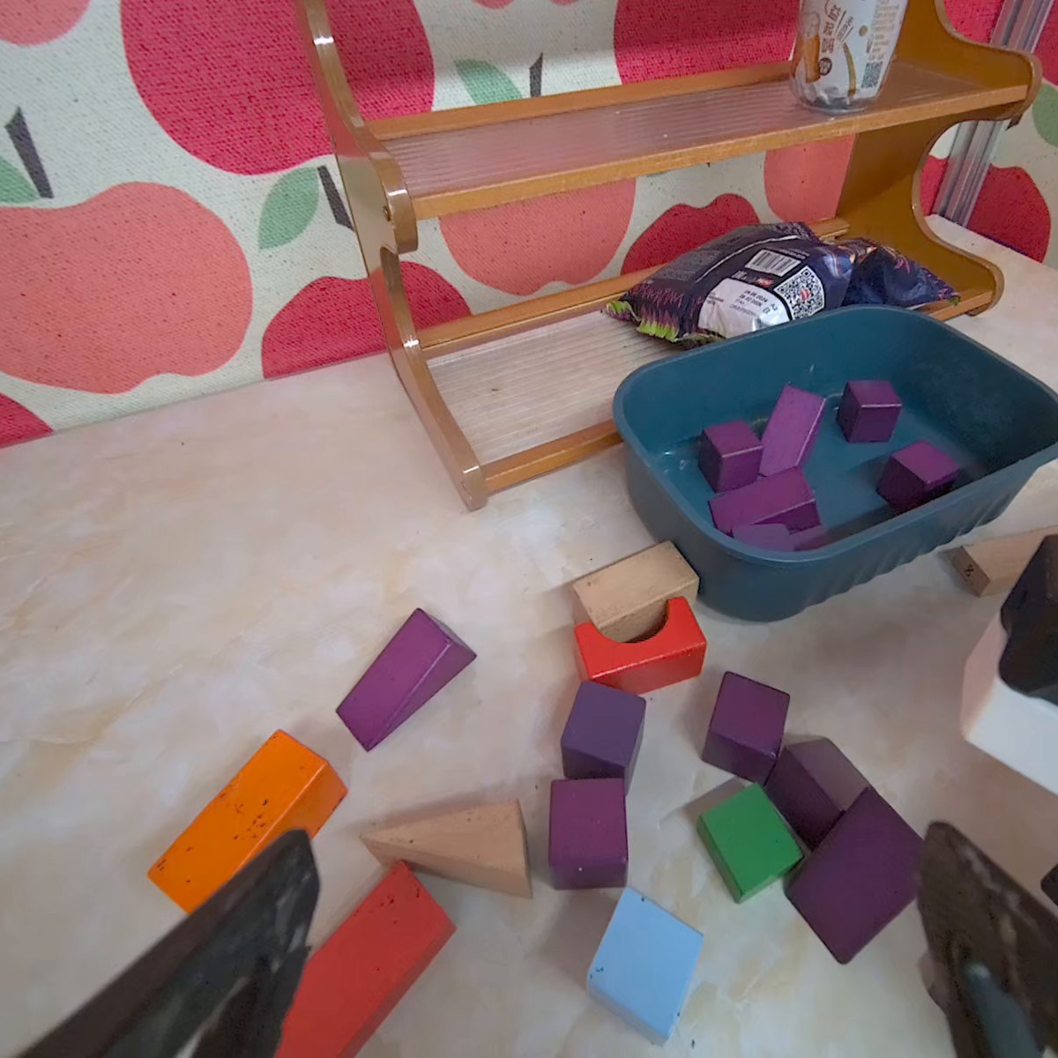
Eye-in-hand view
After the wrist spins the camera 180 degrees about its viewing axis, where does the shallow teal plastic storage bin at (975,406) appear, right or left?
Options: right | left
left
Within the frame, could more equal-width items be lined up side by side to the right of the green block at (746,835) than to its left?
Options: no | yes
no
